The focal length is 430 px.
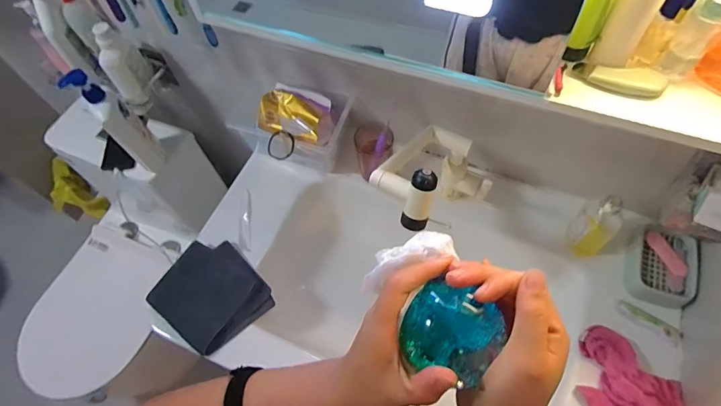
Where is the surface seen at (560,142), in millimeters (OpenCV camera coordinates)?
(364, -109, 776)

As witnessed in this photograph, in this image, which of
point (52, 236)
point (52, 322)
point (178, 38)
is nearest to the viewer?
point (178, 38)

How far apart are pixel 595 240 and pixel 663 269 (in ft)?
0.353

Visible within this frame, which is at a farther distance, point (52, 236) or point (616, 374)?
point (52, 236)

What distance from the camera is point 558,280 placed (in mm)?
734

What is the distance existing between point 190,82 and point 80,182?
29.69 inches

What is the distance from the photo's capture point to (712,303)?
24.64 inches

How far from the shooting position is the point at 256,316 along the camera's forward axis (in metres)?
0.716

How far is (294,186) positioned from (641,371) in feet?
2.127

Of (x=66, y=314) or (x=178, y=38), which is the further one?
(x=66, y=314)

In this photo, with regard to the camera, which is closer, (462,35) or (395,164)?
(395,164)

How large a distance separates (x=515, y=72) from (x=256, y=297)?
69.5cm

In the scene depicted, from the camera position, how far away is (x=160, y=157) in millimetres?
975

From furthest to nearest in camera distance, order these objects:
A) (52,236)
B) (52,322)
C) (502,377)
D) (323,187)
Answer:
(52,236) → (52,322) → (323,187) → (502,377)

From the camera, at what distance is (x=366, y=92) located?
83.4cm

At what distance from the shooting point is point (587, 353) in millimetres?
641

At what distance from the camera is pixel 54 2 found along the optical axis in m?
0.841

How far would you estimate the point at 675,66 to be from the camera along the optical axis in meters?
0.459

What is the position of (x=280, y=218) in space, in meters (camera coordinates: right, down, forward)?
(-0.156, 0.029, 0.829)

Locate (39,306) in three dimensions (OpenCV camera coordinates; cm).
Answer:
(-86.9, 28.1, 115.5)

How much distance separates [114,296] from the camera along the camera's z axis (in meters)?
1.212

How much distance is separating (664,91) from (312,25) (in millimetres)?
619

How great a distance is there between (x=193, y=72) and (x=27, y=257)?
1109 millimetres
